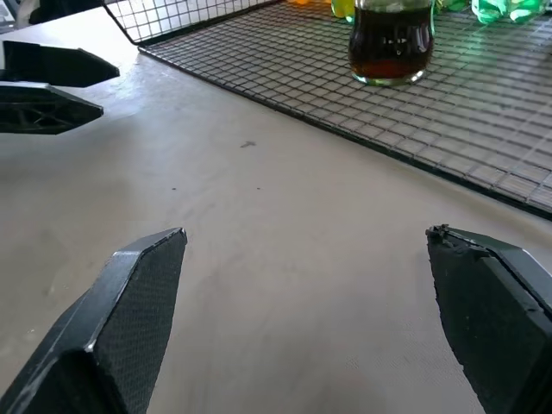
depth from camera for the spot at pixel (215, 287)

12.9 centimeters

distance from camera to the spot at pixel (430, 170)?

16.0 centimeters

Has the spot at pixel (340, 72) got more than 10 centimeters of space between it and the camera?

Yes

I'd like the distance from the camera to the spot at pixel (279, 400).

9.7 centimeters

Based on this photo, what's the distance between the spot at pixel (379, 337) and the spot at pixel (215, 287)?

6.1 centimeters

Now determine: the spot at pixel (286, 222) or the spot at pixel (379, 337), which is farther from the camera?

The spot at pixel (286, 222)

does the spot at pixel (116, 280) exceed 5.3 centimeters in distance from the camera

Yes

